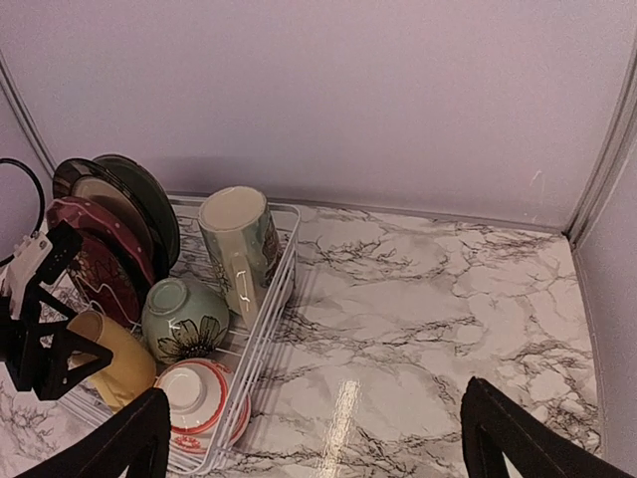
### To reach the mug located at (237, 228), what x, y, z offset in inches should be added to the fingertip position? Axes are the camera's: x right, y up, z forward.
[-2.8, 2.3, 9.1]

